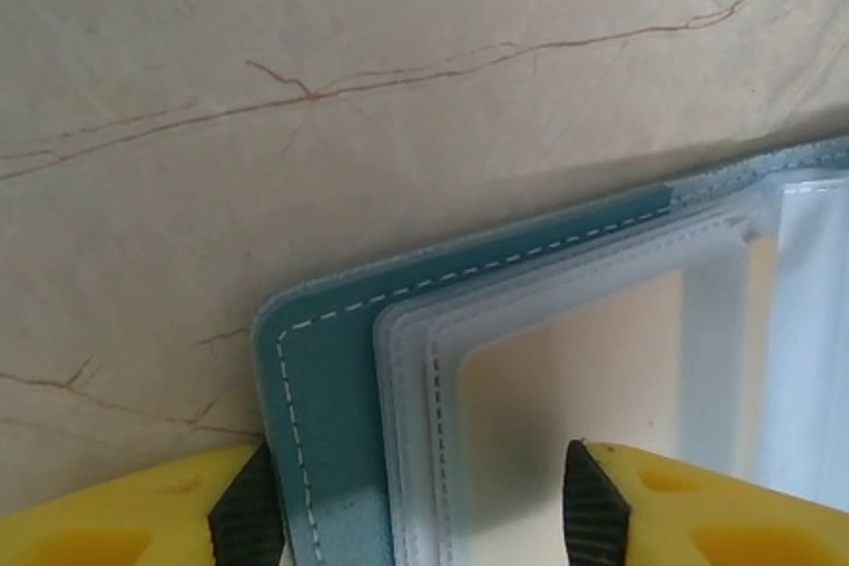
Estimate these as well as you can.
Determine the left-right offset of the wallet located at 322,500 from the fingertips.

left by 1.2cm

